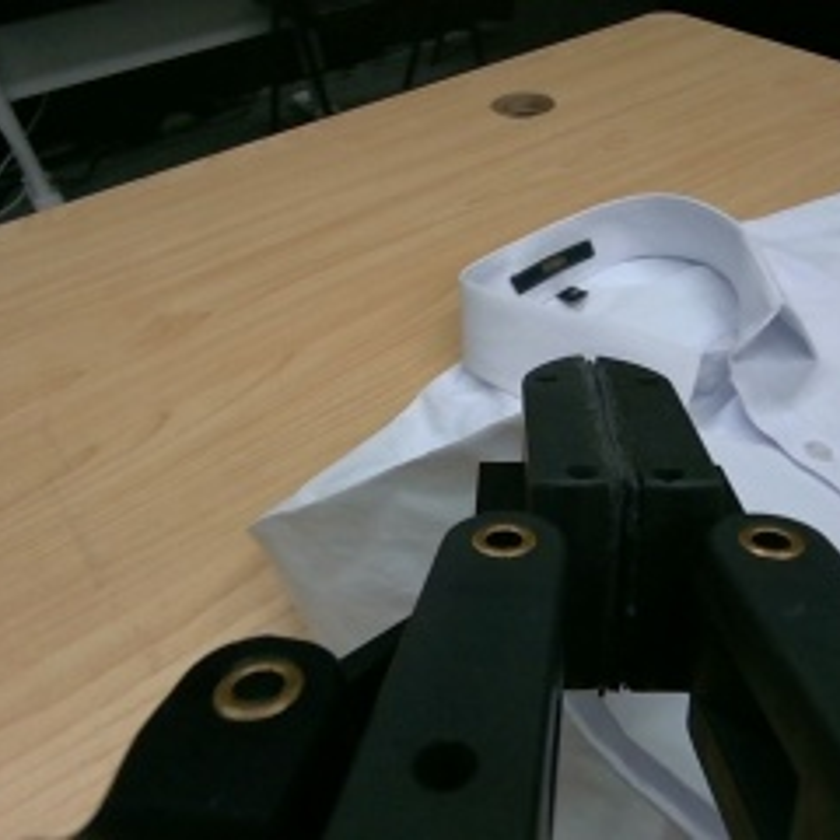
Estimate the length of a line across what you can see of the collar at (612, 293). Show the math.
Physical size: about 14.0 cm
Edge pixels: (463, 291), (781, 297)
Size in the image = sqrt((781 - 463)^2 + (297 - 291)^2) = 318 px
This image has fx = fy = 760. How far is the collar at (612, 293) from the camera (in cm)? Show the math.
Depth = focal length * physical size / size in the image = 760 * 14.0 / 318 = 33.5 cm
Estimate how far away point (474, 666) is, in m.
0.060
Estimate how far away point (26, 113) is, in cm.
195.7
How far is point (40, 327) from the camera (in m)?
0.401
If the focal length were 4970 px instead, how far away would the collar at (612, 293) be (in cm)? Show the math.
Depth = focal length * physical size / size in the image = 4970 * 14.0 / 318 = 218.8 cm
